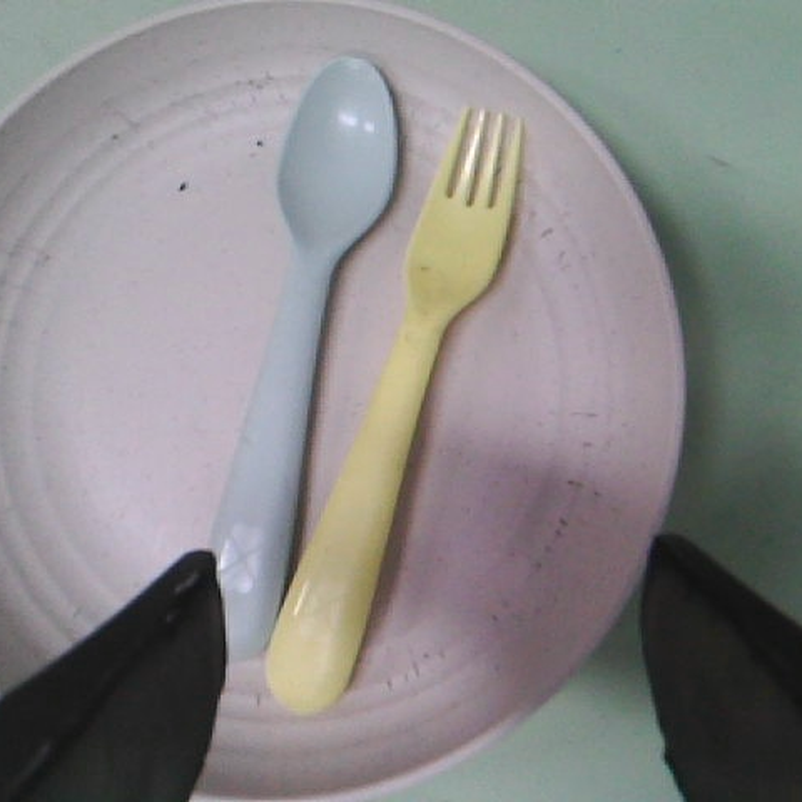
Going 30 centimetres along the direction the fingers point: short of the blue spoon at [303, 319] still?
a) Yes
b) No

b)

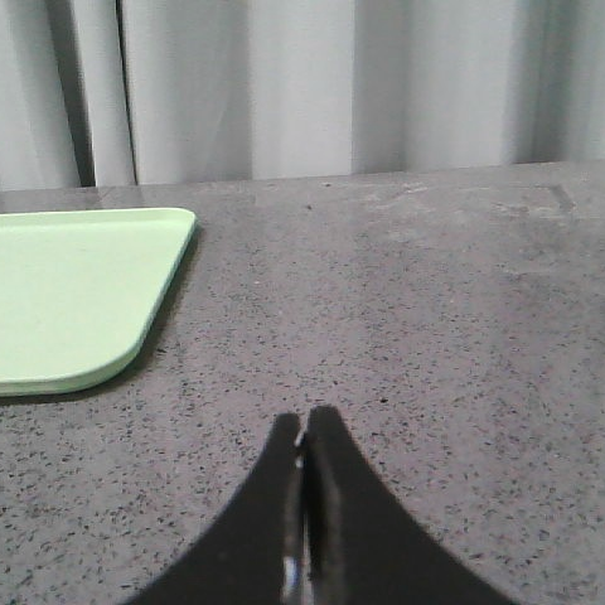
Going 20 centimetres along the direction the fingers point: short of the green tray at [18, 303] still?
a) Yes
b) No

a)

